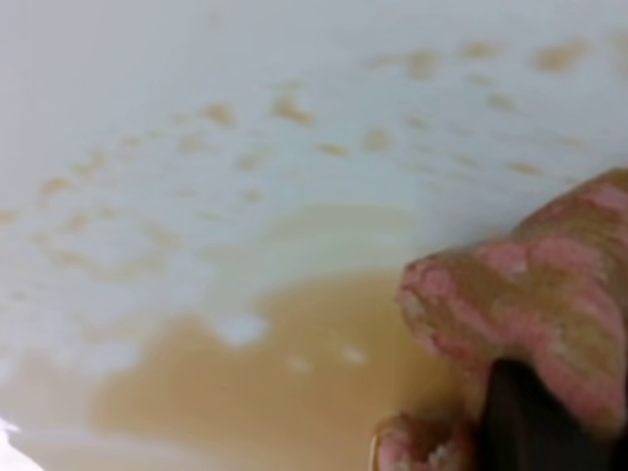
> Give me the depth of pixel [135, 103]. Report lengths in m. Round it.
0.16 m
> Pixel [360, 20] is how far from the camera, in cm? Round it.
15 cm
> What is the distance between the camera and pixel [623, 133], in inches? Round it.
5 in
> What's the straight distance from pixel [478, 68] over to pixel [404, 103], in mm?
18 mm
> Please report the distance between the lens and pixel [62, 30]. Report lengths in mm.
170 mm
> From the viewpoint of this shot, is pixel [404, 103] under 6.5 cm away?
No
